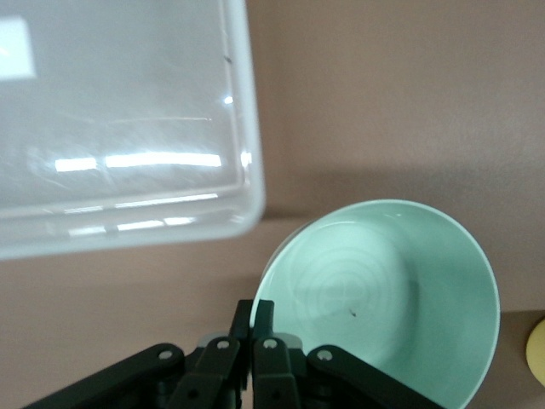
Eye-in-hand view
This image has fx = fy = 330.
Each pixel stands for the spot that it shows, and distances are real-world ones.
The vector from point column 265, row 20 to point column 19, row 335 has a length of 264 millimetres.
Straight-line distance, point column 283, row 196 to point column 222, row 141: 53 millimetres.
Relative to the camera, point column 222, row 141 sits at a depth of 213 millimetres.
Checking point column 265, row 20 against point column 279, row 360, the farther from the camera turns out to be point column 265, row 20.
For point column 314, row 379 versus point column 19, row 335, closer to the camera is point column 314, row 379.
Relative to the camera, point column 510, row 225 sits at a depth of 221 millimetres.
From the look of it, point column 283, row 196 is 217 millimetres from the camera.
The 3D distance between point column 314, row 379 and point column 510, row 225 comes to 191 millimetres.
